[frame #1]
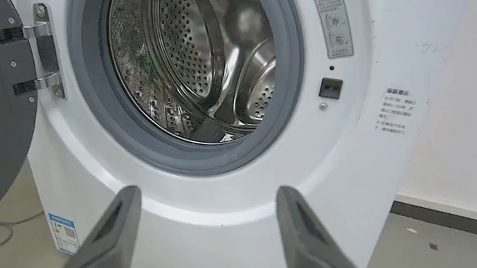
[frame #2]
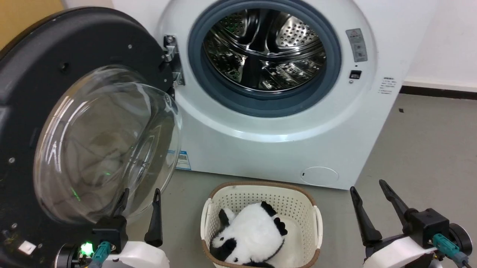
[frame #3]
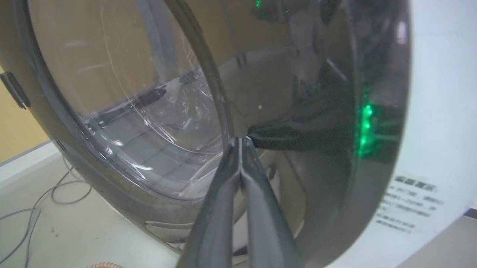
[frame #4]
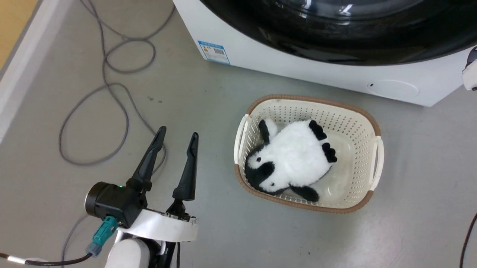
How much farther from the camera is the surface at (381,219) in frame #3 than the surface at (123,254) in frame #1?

4.0 centimeters

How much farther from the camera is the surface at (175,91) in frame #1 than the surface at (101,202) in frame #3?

23.5 centimeters

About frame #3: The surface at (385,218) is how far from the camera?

12.1 centimeters

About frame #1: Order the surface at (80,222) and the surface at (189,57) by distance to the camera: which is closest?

the surface at (80,222)

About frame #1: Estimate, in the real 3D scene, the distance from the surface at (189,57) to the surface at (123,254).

81.0 centimeters

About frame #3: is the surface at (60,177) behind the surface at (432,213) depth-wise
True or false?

true

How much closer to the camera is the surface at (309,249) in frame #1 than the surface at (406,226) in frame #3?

3.6 centimeters

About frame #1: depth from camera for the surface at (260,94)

82.4 centimeters

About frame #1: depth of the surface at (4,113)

45.2 centimeters

